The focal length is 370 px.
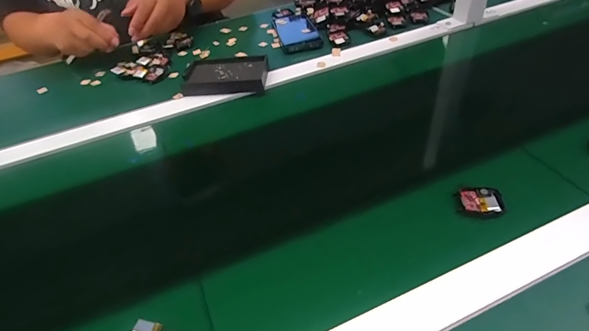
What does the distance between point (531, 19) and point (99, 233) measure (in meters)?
1.140

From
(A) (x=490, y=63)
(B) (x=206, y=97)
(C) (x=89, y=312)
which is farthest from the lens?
(C) (x=89, y=312)

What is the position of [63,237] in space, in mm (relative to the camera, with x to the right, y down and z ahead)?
(-530, 165, 853)

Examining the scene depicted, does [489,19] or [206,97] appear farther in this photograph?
[489,19]

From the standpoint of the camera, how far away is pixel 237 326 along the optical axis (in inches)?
20.14

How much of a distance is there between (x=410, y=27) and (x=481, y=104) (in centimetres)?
22.9

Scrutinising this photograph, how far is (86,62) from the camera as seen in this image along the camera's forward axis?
749mm

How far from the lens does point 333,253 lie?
1.784 ft

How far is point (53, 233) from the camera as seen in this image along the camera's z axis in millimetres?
835

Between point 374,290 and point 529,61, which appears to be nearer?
point 374,290

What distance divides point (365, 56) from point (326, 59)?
7.5 centimetres

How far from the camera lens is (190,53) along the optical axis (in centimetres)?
74.8

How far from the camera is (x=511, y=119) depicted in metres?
0.761

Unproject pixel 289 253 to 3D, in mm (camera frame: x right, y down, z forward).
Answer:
(-7, 128, 544)

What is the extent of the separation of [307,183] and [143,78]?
1.958ft

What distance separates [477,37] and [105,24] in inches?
29.22

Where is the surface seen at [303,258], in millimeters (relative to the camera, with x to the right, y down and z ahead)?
(14, 136, 543)

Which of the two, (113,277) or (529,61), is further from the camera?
(113,277)

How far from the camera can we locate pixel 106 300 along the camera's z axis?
2.920 feet

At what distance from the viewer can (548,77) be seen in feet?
2.146

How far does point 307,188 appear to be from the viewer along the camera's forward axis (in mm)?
1133

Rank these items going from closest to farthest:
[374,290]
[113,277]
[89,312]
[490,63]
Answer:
[374,290], [490,63], [89,312], [113,277]

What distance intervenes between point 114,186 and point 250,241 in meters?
0.412
